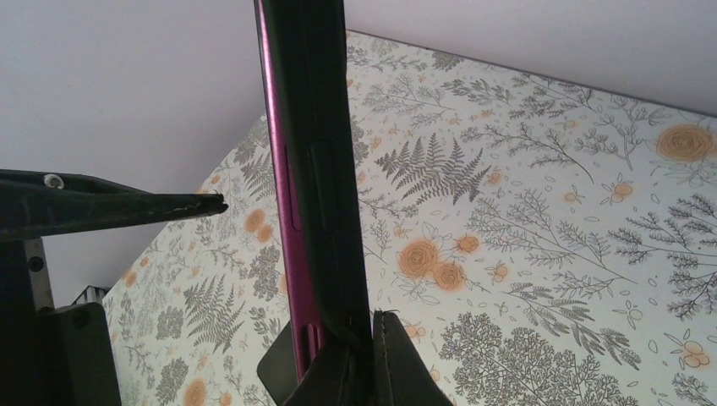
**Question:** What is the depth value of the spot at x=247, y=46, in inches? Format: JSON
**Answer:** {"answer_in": 27.3}

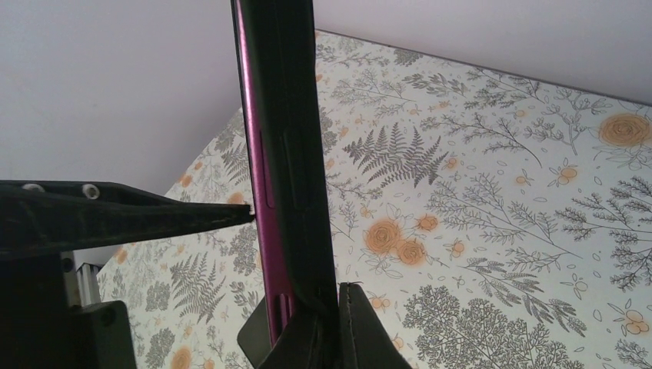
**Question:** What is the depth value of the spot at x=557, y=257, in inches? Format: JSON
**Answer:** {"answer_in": 11.8}

